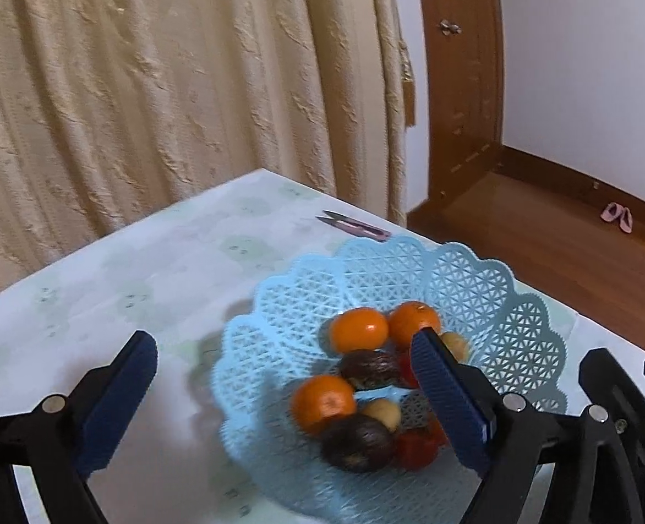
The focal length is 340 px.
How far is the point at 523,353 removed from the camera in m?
0.19

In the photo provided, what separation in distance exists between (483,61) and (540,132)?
0.66 meters

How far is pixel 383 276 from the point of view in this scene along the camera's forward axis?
0.27m

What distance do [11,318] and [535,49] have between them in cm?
249.6

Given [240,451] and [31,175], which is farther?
[31,175]

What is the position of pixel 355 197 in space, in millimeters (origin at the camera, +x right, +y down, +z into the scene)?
(94, -179, 939)

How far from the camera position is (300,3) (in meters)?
0.58

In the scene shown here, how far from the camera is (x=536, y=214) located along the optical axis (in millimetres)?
1647

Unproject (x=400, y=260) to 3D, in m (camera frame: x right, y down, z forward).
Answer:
(0.062, -0.001, 0.263)

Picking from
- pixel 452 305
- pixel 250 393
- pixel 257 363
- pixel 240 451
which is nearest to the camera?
pixel 240 451

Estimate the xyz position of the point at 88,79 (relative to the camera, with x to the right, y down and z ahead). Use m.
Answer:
(-0.435, -0.342, 0.456)

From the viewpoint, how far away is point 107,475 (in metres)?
0.17

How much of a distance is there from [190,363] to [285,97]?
0.66 m

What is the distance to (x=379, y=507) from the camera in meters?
0.14

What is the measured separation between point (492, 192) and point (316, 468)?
2.07 meters

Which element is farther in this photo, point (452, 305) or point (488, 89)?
point (488, 89)

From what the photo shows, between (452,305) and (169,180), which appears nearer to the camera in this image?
(452,305)

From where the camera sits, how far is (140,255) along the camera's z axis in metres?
0.37

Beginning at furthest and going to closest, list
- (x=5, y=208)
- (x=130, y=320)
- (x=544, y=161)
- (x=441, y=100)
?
1. (x=544, y=161)
2. (x=441, y=100)
3. (x=5, y=208)
4. (x=130, y=320)

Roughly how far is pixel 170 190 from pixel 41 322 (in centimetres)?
38.0

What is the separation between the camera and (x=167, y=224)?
0.42 meters

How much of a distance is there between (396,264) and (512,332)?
0.11m

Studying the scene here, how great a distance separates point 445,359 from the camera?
9.4 cm
